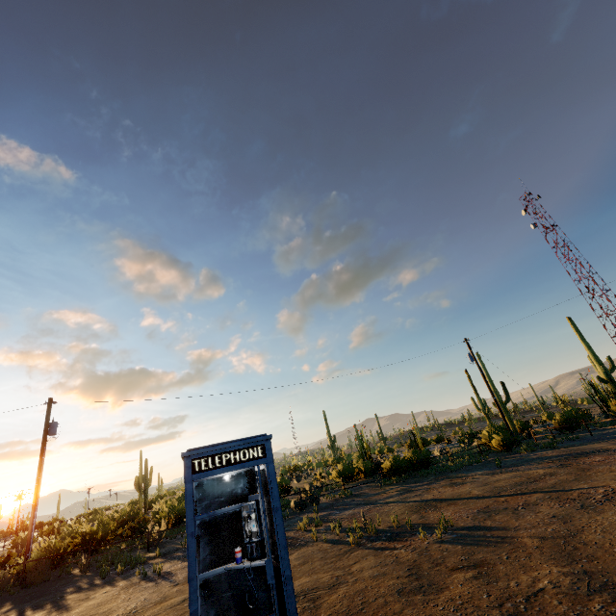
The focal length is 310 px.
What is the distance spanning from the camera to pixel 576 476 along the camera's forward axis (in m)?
10.4

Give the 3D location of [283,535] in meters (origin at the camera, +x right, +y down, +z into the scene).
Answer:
(-0.26, 2.44, 3.30)

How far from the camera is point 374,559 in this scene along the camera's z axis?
23.5 ft

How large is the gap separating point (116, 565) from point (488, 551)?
1396 centimetres

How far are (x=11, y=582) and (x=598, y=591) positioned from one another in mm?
20536

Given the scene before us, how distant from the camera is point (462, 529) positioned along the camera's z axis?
305 inches

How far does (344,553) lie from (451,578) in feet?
11.7

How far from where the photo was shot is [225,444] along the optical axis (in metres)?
3.55

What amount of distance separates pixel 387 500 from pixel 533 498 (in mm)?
6482

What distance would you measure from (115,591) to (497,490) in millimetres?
12972

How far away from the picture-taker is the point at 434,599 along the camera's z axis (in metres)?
4.88

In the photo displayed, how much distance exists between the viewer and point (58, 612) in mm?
8578

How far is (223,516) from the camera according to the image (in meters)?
4.02

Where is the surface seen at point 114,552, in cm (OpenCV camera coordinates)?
(-937, 1184, 1488)

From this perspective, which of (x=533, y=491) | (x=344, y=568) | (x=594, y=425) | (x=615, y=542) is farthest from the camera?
(x=594, y=425)

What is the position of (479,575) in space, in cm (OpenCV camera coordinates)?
(297, 461, 532)

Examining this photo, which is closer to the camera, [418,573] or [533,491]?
[418,573]

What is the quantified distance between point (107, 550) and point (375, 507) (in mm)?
15902

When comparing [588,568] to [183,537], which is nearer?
[588,568]

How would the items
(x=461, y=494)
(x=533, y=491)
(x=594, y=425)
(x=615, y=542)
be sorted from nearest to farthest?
(x=615, y=542) → (x=533, y=491) → (x=461, y=494) → (x=594, y=425)

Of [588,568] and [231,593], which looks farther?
[588,568]

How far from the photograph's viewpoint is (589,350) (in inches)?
1113

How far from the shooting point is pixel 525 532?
663cm
